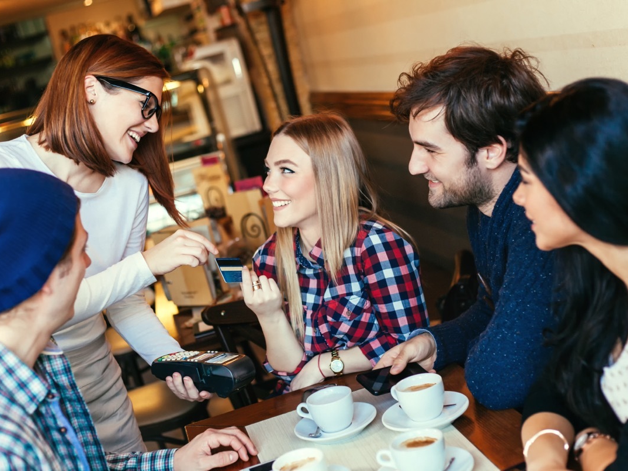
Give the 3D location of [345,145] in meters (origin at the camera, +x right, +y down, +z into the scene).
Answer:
(0.10, -0.28, 2.11)

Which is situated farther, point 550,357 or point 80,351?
point 80,351

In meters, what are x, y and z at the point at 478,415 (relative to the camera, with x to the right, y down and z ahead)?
(0.33, 0.36, 1.34)

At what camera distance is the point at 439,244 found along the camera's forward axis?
309 centimetres

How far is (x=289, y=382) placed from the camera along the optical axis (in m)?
2.07

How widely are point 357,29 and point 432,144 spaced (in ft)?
8.01

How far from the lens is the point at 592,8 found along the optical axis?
178cm

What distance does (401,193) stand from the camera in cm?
341

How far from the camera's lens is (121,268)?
175 cm

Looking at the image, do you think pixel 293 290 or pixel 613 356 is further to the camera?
pixel 293 290

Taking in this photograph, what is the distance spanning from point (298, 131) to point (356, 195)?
27 centimetres

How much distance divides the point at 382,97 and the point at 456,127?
6.47 feet

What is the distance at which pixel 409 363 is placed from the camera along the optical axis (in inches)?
59.6

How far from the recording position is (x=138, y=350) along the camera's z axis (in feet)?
6.86

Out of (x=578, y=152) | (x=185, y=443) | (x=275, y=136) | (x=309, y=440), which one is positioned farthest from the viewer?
(x=185, y=443)

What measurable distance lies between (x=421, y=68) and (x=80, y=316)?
1113mm

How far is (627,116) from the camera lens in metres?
0.98

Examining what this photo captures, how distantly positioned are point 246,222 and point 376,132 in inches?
38.5

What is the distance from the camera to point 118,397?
206 centimetres

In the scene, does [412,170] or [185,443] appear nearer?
[412,170]

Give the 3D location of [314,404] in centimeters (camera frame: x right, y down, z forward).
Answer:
(0, 33, 134)

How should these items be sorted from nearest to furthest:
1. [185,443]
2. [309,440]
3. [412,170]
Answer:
[309,440] → [412,170] → [185,443]

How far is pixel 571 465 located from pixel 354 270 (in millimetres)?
972
